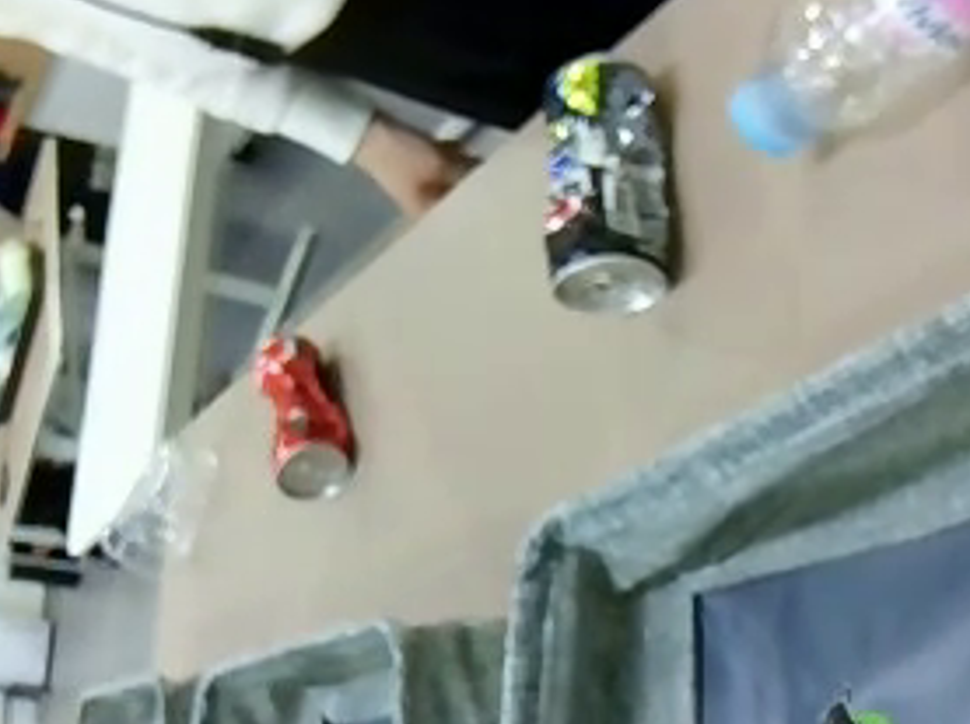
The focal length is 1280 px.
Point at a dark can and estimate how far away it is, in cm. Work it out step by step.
Position in the image: (607, 131)
Endpoints: (607, 57), (607, 313)
Size in the image = 313 - 57 = 256 px
Actual size ≈ 11.9 cm
Distance = focal length · actual size / size in the image = 1280 · 11.9 / 256 = 59.5 cm
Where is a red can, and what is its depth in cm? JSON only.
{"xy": [295, 382], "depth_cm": 89.0}
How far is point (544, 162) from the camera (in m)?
0.687
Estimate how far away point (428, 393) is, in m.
0.767
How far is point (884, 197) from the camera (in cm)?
44.6
